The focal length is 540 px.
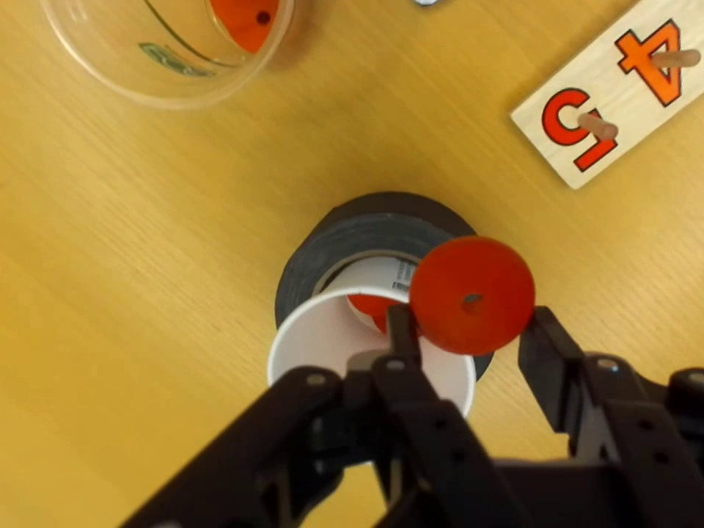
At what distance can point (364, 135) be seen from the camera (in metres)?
0.301

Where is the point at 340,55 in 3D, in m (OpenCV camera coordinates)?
(-0.006, -0.111, 0.288)

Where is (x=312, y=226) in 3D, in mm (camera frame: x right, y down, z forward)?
(-24, -23, 326)

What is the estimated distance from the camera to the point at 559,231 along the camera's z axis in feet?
0.985

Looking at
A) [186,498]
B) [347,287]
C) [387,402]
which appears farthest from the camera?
[347,287]

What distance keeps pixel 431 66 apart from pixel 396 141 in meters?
0.043

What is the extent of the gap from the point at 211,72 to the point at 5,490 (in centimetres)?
41.7

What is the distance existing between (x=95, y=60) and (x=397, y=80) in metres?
0.148

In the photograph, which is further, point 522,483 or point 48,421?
point 48,421

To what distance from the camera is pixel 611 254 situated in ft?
0.983

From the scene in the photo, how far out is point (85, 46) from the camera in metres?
0.202

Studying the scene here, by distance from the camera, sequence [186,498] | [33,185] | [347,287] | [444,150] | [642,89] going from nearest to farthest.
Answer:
1. [186,498]
2. [347,287]
3. [642,89]
4. [444,150]
5. [33,185]

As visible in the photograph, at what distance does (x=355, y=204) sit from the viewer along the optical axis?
29.7 cm

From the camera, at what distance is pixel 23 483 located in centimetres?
45.2

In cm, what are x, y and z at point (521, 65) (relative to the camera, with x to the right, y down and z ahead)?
(8.7, -10.2, 27.3)

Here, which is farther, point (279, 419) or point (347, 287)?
point (347, 287)

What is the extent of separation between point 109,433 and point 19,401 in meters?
0.073

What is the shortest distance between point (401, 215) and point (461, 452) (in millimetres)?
184

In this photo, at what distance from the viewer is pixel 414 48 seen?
11.02 inches

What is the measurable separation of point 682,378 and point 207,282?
290mm

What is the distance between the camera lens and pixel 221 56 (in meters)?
0.299

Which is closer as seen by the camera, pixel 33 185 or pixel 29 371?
pixel 33 185

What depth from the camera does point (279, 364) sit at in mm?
238
